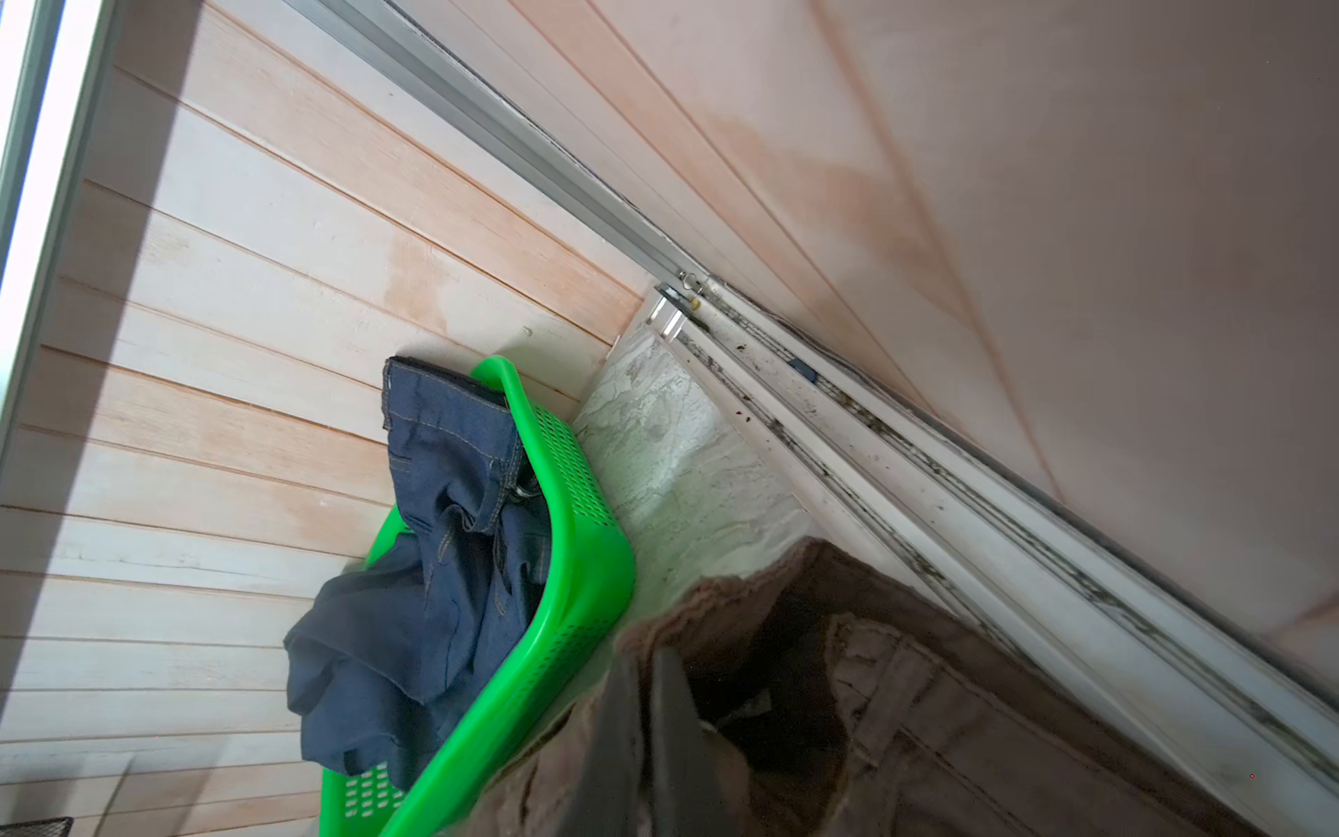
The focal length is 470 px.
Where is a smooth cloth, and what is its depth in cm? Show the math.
Position in the image: (411, 629)
Edge pixels: (355, 773), (496, 391)
Apparent span = √((496 - 355)² + (773 - 391)²) = 407 px
Actual span ≈ 34.1 cm
Distance = focal length × actual span / apparent span = 470 × 34.1 / 407 = 39.4 cm
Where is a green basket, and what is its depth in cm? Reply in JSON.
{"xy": [588, 591], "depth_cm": 29.4}
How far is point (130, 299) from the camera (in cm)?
32.4
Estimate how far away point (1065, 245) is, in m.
0.065
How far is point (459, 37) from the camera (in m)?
0.242
